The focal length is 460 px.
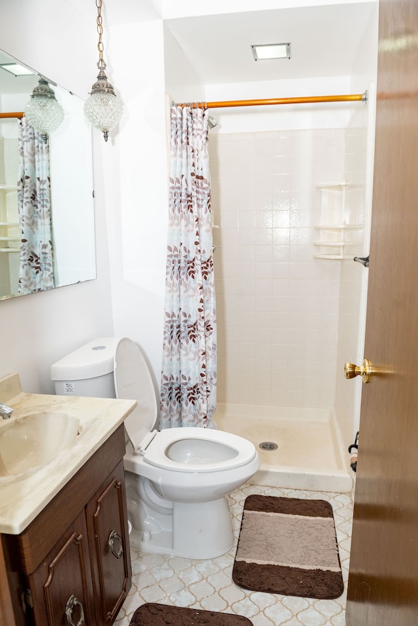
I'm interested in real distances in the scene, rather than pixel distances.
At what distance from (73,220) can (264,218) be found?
1544 millimetres

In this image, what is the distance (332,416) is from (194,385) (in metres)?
1.33

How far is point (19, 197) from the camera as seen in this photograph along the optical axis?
1.64 metres

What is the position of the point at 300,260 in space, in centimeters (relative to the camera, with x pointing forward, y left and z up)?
(321, -63, 36)

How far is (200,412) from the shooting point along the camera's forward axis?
7.92 feet

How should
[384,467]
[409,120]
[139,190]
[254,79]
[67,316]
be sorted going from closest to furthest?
[409,120] → [384,467] → [67,316] → [139,190] → [254,79]

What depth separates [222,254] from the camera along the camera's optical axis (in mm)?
3303

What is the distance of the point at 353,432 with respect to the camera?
8.02 feet

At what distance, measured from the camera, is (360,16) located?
2.16 meters

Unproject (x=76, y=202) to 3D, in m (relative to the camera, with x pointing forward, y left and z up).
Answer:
(2.07, 0.59, 0.50)

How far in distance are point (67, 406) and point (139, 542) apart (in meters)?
0.92

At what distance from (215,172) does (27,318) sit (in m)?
1.94

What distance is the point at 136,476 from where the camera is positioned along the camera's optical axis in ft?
6.82

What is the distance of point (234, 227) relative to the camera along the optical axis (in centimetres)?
326

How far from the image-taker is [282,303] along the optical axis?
3287 mm

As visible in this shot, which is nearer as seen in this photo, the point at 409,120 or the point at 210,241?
the point at 409,120

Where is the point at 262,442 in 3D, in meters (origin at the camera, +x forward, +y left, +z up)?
(3.03, -0.35, -0.85)

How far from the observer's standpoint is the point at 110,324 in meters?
2.48

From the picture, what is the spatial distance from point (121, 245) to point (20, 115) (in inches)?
35.7

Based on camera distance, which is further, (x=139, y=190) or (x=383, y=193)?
(x=139, y=190)

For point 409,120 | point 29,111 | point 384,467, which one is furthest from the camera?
point 29,111

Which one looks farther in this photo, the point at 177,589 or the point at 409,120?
the point at 177,589

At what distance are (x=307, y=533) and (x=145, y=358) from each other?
1179mm
